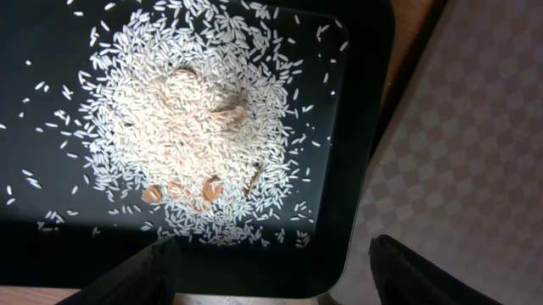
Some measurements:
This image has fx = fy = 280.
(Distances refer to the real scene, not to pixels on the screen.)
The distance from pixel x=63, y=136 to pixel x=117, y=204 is 55mm.
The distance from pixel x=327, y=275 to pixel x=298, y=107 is 112mm.
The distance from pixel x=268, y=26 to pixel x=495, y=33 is 153mm.
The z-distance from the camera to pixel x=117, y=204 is 188mm.
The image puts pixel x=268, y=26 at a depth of 170mm.
